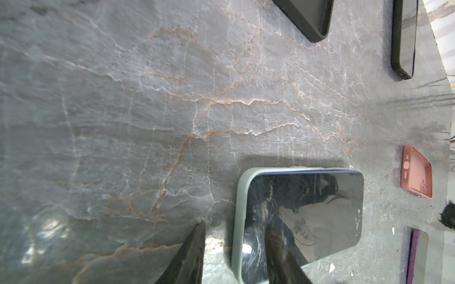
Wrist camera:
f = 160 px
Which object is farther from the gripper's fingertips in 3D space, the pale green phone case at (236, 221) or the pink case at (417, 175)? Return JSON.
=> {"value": "pink case"}
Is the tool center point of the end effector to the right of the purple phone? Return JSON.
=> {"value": false}
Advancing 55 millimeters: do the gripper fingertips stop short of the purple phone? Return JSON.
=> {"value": true}
